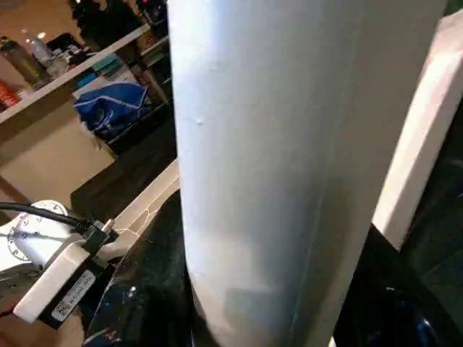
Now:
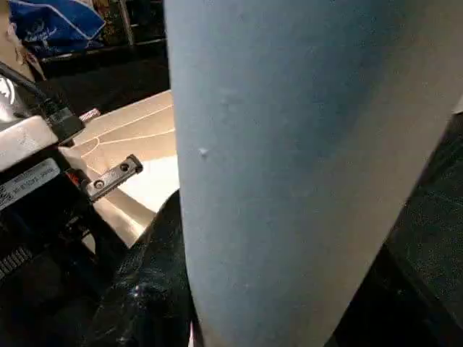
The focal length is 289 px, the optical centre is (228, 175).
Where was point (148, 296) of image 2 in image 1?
on the gripper
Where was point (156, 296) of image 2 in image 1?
on the gripper
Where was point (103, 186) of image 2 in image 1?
hidden
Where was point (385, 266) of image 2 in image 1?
on the gripper
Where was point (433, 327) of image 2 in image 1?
on the gripper
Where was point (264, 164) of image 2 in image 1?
out of view
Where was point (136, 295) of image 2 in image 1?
on the gripper
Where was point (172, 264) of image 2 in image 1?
on the gripper
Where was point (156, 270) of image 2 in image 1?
on the gripper
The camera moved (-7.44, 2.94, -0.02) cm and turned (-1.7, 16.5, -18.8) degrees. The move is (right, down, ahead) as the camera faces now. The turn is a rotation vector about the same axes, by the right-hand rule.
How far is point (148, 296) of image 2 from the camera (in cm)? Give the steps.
Same point in image 1: it moves with the camera, so can't triangulate
Depth by eye ≈ 6.0 cm
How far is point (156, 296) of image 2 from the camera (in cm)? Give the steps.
Same point in image 1: it moves with the camera, so can't triangulate
Depth by eye ≈ 6.1 cm
